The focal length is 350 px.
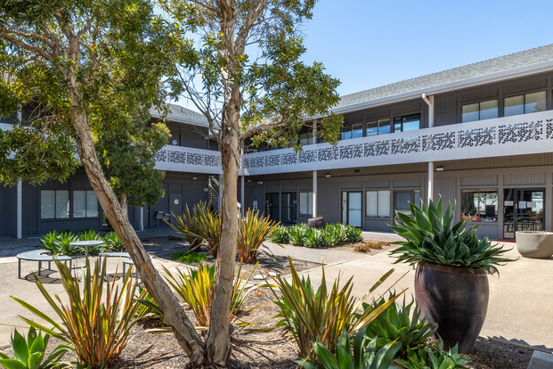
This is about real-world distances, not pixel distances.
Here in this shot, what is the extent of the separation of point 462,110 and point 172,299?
59.7ft

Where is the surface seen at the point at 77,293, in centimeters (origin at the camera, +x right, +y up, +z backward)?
(-192, -105, -311)

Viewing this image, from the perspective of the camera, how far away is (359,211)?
21115 mm

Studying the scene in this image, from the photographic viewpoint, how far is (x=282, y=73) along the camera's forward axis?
3.77m

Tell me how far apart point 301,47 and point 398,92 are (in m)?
16.5

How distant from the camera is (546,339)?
15.6 ft

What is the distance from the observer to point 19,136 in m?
3.38

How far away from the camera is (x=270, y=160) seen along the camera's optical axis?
2174cm

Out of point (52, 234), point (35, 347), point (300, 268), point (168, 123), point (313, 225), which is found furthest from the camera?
point (168, 123)

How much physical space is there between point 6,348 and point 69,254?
6.03 m

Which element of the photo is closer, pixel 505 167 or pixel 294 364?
pixel 294 364

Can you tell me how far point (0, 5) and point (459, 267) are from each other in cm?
498

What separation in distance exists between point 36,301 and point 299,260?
6673mm

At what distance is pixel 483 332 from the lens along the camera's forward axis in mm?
4857

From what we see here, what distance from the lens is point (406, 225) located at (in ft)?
14.9

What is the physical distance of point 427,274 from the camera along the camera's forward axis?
406 centimetres

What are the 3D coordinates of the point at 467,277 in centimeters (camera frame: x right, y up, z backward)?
(196, -99, -390)

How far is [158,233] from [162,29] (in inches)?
575

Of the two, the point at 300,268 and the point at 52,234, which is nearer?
the point at 300,268

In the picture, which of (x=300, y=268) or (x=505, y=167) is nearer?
(x=300, y=268)

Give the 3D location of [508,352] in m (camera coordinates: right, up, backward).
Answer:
(2.60, -1.91, -4.24)

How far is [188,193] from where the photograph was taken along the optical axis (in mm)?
22905

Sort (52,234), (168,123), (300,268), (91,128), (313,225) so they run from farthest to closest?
(168,123)
(313,225)
(52,234)
(300,268)
(91,128)
